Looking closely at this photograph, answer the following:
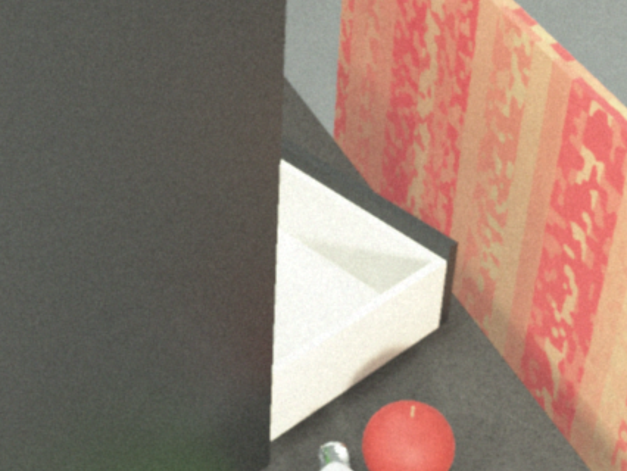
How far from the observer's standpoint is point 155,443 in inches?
46.60

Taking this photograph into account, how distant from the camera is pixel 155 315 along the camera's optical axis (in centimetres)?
110.6

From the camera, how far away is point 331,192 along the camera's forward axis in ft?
4.90

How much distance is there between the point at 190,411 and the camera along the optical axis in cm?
119.8

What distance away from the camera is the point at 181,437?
1.21 meters

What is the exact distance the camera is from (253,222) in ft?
3.75

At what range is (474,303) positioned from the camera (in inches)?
66.93

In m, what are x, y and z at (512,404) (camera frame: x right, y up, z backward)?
(0.181, -0.153, -1.402)

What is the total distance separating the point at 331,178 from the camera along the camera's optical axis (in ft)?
4.88

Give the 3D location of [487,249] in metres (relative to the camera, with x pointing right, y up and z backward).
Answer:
(0.184, -0.015, -1.641)

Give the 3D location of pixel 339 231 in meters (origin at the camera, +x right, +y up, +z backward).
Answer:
(0.025, 0.004, -1.502)

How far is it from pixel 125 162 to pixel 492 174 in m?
0.67

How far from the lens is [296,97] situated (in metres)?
1.78
